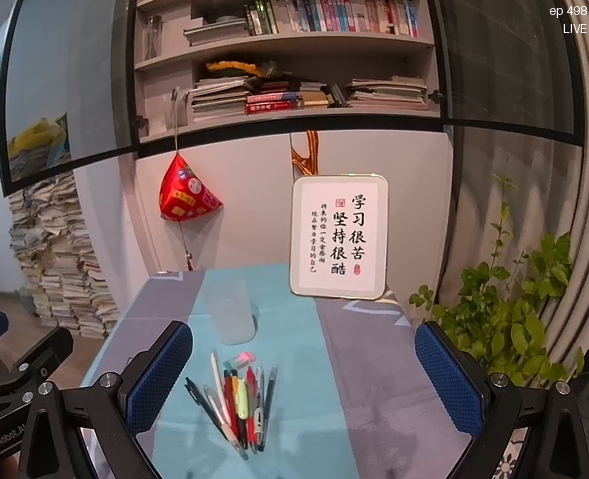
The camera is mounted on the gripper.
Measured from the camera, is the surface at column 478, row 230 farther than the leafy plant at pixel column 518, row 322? yes
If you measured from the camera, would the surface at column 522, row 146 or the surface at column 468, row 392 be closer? The surface at column 468, row 392, I think.
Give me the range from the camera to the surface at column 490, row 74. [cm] It's 46.4 centimetres away.
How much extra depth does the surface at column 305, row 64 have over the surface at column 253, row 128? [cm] The surface at column 305, row 64 is farther by 11.4 centimetres.
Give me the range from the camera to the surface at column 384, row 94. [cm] Around 79.2 centimetres.
